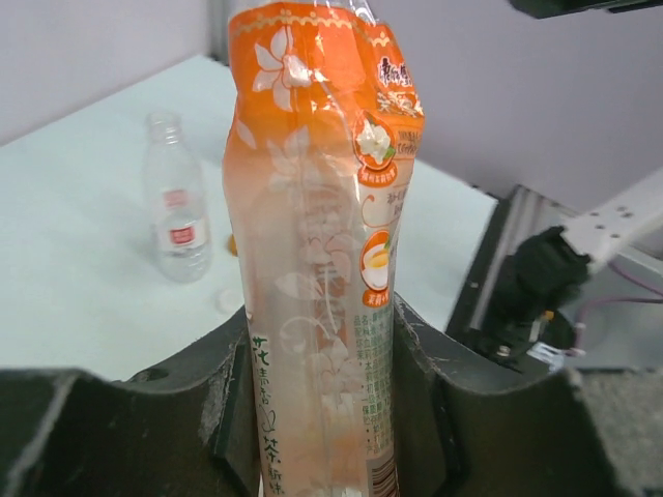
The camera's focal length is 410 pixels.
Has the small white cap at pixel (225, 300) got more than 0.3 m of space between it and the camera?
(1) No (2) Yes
(2)
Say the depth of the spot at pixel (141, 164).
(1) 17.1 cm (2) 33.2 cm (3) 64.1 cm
(3)
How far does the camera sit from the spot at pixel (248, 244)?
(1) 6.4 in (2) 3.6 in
(2)
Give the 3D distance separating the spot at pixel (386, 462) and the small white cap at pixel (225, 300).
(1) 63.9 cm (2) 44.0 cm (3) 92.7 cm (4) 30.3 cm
(2)
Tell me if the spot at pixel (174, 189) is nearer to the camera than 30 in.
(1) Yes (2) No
(1)
